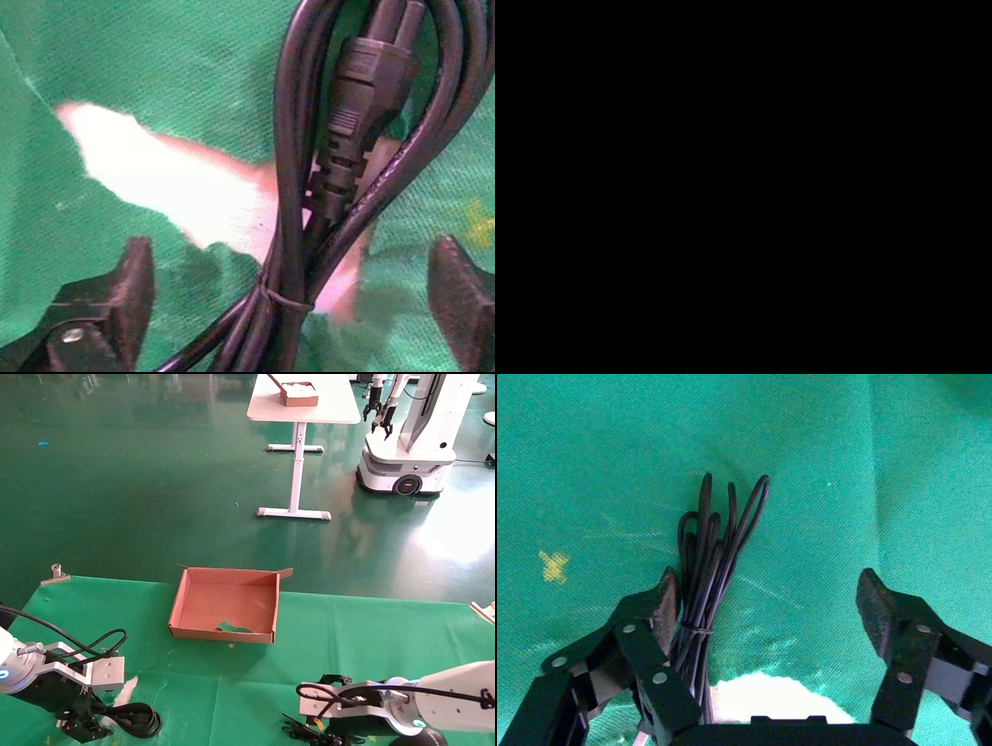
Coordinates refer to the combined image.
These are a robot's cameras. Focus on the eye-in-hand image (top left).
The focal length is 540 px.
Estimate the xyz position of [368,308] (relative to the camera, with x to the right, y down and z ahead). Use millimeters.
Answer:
(39, 39, 170)

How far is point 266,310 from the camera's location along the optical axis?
0.151 meters

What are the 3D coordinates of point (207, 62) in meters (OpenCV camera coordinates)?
(-0.012, -0.036, 0.165)

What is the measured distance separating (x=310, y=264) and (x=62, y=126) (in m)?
0.088

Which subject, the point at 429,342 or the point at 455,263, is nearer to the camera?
the point at 455,263

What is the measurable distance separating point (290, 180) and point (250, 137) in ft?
0.087

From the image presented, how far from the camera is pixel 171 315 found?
17.8 centimetres

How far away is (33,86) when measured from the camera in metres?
0.169

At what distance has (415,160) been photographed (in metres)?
0.149

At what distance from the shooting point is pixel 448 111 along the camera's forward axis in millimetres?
147

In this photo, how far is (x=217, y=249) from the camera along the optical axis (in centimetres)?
17.4

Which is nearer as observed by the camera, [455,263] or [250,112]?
[455,263]

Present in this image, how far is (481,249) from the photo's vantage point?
0.166 metres

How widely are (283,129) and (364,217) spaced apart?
0.111ft

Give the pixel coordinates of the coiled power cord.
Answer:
[377, 141]

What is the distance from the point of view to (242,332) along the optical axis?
156 millimetres

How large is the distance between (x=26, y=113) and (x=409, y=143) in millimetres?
116
